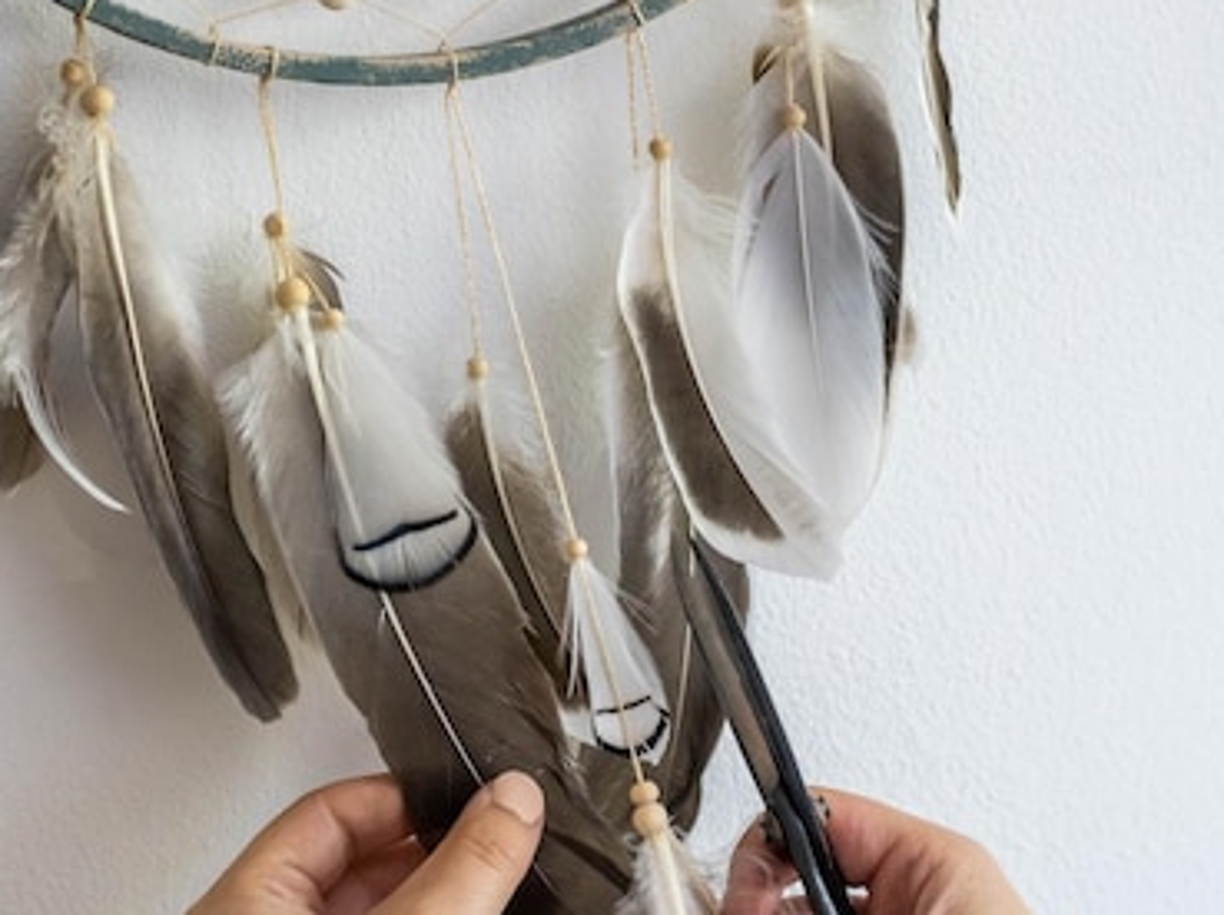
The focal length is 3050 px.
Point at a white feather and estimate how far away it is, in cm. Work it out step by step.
Pixel: (714, 386)
Opposite edges: (648, 170), (777, 568)
Span in the image = √((777 − 648)² + (568 − 170)²) = 418 px
True span ≈ 11.4 cm
Depth = focal length × true span / span in the image = 3050 × 11.4 / 418 = 83.2 cm
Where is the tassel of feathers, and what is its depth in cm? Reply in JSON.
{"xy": [416, 608], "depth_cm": 80.4}
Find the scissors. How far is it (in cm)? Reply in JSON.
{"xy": [811, 866], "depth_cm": 80.5}
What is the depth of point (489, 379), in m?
0.838
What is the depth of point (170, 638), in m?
0.846
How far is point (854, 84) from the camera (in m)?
0.838
